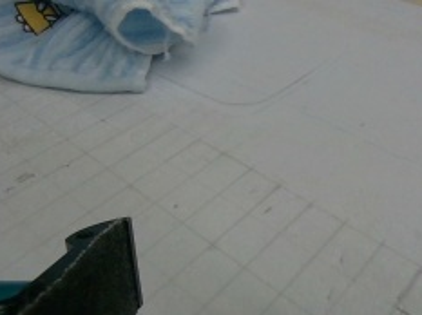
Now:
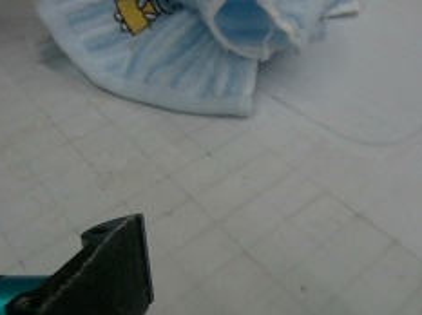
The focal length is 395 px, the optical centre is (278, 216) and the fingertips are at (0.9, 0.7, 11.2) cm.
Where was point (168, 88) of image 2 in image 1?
[70, 73]
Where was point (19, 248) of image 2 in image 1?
out of view
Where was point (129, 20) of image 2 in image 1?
[31, 22]
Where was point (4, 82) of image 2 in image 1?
out of view
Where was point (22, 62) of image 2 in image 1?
out of view
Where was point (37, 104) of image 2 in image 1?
out of view
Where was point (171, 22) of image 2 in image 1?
[69, 21]
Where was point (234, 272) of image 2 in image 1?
[120, 200]
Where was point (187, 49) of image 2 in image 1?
[87, 43]
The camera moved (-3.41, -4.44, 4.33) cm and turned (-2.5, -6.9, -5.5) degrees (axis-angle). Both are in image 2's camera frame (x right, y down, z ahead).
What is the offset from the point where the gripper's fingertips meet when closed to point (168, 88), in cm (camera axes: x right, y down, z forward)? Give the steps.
Same point in image 1: (70, 73)
Lens distortion: small
Corrected for the turn = (70, 73) rotated by (2.5, 6.9, 5.5) degrees = (139, 45)
Disparity in y = 45 - 88 = -43 px
Pixels from centre = 45 - 216 = -171 px
Depth = (focal length · move down - pixels from centre · move ahead) / disparity = (395 · (-4.44) - (-171) · 4.33) / (-43) = (-1753.8 - (-740.43)) / (-43) = -1013.37 / (-43) = 23.6 cm
Right of the camera = (x - centre x) · depth / focal length = (168 - 278) · 23.6 / 395 = -6.6 cm
Down from the camera = (y - centre y) · depth / focal length = (88 - 216) · 23.6 / 395 = -7.6 cm
Offset = (right, down, depth) - fingertips = (-6.6, -7.6, 23.6) - (0.9, 0.7, 11.2) = (-7.5, -8.3, 12.4) cm
Between the fingers? no
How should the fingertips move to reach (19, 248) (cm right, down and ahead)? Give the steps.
Same point in image 1: out of view, so can't triangulate
Depth ≈ 16.2 cm
Right of the camera = (x - centre x) · depth / focal length = (19 - 278) · 16.2 / 395 = -10.6 cm
Down from the camera = (y - centre y) · depth / focal length = (248 - 216) · 16.2 / 395 = 1.3 cm
Offset = (right, down, depth) - fingertips = (-10.6, 1.3, 16.2) - (0.9, 0.7, 11.2) = (-11.5, 0.6, 5.0) cm
Between the fingers? no
